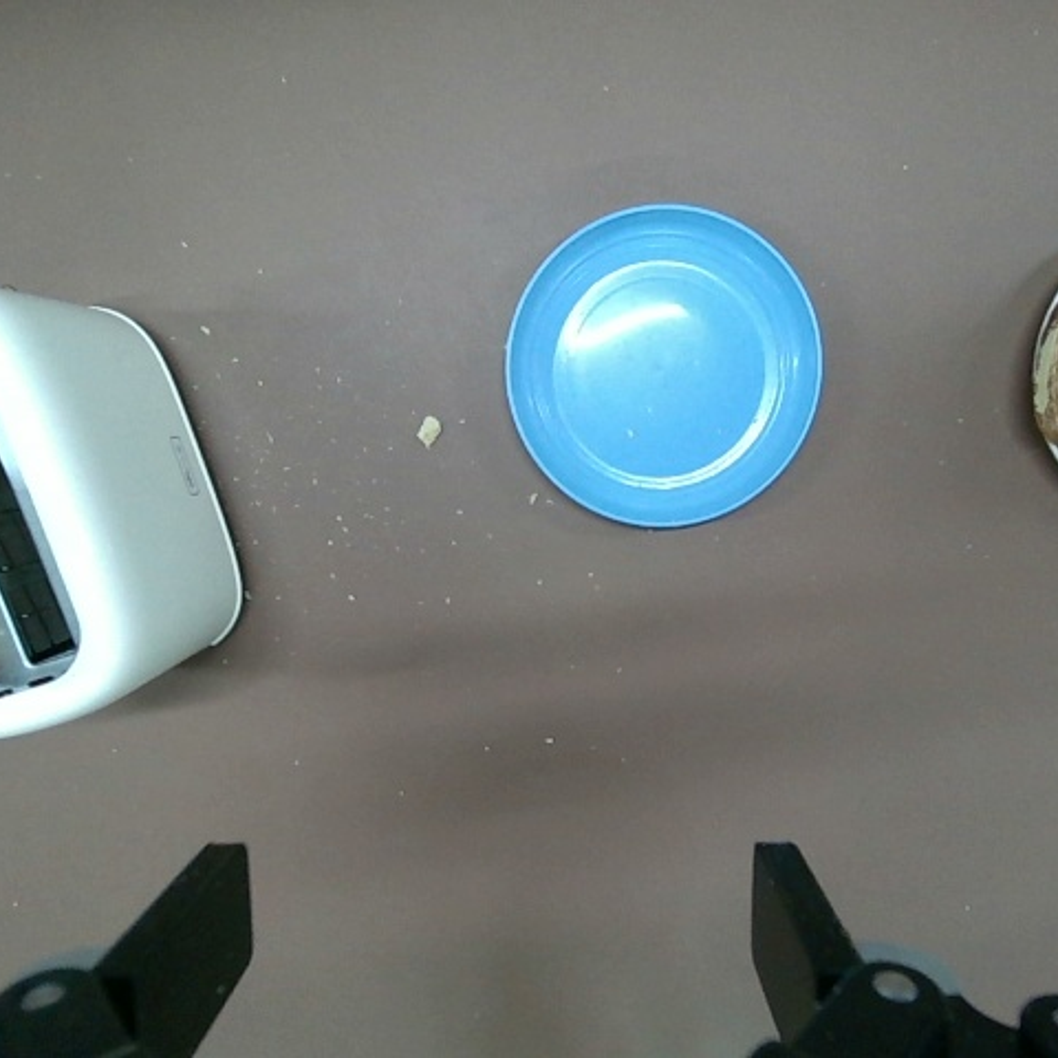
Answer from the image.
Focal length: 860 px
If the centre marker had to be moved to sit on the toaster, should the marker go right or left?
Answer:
Left.
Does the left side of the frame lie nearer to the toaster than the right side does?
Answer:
Yes.
